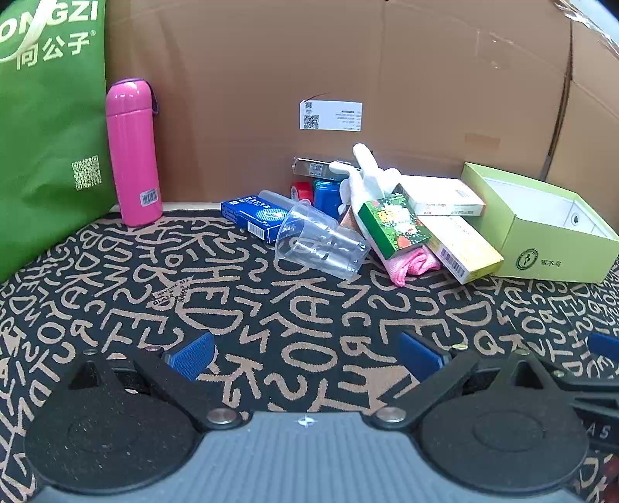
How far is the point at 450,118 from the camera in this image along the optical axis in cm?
32.7

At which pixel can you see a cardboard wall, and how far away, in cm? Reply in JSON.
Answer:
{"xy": [348, 77], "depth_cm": 30.4}

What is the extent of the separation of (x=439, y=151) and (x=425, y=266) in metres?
0.19

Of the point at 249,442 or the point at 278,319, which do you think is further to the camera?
the point at 278,319

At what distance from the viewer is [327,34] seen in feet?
0.88

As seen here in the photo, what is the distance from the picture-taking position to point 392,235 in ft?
0.89

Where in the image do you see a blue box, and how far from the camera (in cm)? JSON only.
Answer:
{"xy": [253, 215], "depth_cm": 33.3}

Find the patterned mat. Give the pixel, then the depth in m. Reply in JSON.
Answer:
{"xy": [271, 302], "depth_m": 0.251}

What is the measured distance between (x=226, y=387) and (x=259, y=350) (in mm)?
39

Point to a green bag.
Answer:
(47,136)

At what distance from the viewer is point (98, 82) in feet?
0.82

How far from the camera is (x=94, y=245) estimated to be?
0.971ft

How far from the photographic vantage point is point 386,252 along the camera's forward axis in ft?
0.90

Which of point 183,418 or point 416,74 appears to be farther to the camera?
point 416,74

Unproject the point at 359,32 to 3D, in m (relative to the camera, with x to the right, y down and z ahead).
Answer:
(0.063, -0.281, 0.266)

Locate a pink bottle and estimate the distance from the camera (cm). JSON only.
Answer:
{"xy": [134, 155], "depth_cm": 28.8}

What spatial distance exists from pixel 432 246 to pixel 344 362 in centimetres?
15.9

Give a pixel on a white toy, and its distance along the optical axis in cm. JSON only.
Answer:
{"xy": [366, 172], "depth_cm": 30.0}

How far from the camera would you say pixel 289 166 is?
37.3cm

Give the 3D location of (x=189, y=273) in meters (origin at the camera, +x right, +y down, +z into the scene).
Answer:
(-0.119, 0.012, 0.272)

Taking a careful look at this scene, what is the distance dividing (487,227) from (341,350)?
0.24 m

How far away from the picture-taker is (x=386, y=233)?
10.73 inches

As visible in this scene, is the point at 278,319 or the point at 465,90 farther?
the point at 465,90
